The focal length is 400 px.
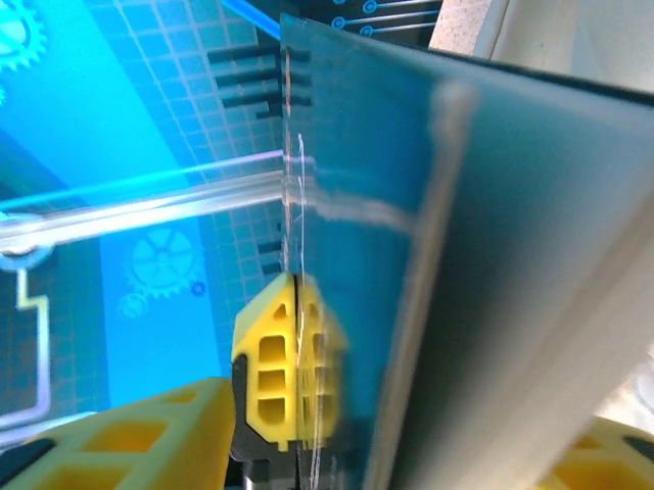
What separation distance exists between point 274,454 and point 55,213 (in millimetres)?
774

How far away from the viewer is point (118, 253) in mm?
750

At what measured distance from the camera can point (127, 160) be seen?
26.03 inches

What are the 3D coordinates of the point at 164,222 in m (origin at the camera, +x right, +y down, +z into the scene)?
(-0.319, -0.053, 0.774)

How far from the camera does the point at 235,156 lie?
28.42 inches

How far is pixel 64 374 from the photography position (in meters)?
0.68

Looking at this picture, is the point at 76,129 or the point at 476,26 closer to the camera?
the point at 476,26

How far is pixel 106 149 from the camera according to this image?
62.6 centimetres

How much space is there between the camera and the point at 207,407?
0.08m

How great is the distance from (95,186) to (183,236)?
0.567 ft

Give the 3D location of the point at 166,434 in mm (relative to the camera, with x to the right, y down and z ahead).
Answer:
(-27, 31, 66)

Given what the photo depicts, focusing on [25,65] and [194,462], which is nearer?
[194,462]

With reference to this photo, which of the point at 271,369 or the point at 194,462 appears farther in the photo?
the point at 271,369

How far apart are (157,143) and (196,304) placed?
29.0 centimetres

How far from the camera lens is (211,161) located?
722mm

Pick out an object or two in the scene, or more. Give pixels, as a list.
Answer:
- glossy cover (491, 265)

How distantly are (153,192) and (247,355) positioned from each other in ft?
2.31

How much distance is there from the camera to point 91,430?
67 mm
